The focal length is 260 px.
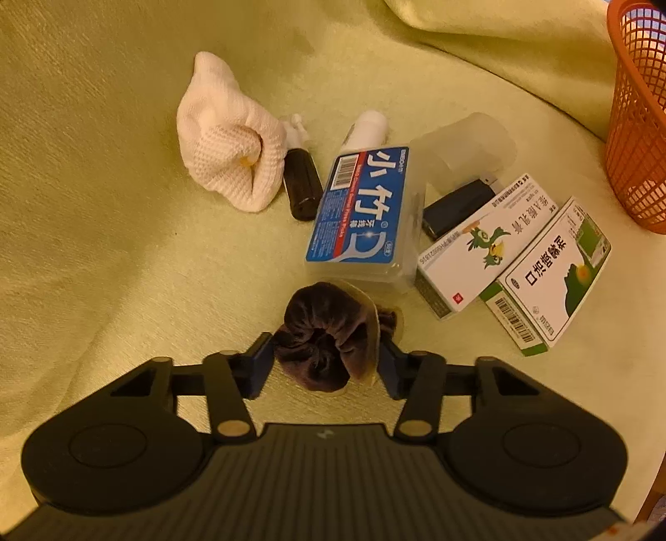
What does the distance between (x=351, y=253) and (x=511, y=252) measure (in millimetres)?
104

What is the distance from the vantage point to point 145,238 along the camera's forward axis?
0.157m

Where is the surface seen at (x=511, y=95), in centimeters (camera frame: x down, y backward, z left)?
(-19.3, -19.9, -20.1)

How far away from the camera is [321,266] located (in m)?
0.132

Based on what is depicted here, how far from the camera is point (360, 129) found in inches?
6.21

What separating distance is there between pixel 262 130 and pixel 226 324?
0.113 m

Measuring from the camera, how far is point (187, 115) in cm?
12.1

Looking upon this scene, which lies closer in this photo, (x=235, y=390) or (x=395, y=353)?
(x=235, y=390)

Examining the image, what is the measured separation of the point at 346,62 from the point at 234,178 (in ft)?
0.558

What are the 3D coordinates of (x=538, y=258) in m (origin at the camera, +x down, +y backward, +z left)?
(-0.009, -0.137, -0.136)

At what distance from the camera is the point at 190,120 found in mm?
122

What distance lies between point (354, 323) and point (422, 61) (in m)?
0.273

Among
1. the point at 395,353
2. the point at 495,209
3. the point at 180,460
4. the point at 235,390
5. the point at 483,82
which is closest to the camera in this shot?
the point at 180,460

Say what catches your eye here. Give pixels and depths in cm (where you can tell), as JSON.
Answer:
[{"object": "knitted cream cloth", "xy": [227, 162], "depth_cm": 13.5}, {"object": "blue-labelled clear case", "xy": [361, 212]}, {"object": "dark velvet scrunchie", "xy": [325, 337], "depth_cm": 12.4}, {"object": "thin tan card", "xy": [371, 333], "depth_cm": 11.7}, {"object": "parrot-printed box", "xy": [479, 254], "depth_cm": 13.9}, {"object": "green cover", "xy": [104, 233]}]

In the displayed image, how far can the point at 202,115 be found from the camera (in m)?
0.122

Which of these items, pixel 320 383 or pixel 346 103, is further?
pixel 346 103

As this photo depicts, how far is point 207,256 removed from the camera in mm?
160

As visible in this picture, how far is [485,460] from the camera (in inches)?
1.64
